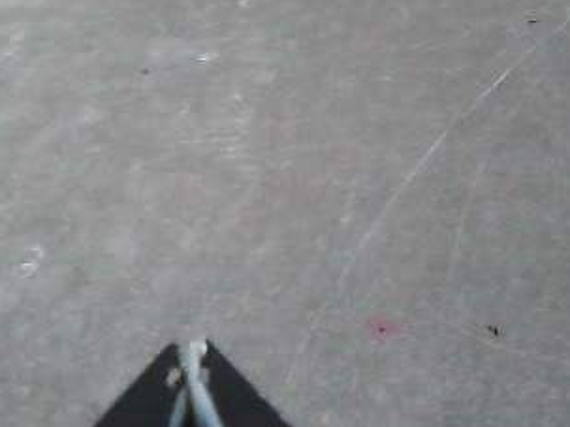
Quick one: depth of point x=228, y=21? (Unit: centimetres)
55.6cm
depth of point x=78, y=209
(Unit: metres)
0.395m
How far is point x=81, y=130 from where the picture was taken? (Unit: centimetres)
45.9cm
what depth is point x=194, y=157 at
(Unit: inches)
16.5in
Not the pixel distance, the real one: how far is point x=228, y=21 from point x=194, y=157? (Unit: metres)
0.169m
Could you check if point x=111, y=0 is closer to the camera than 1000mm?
yes
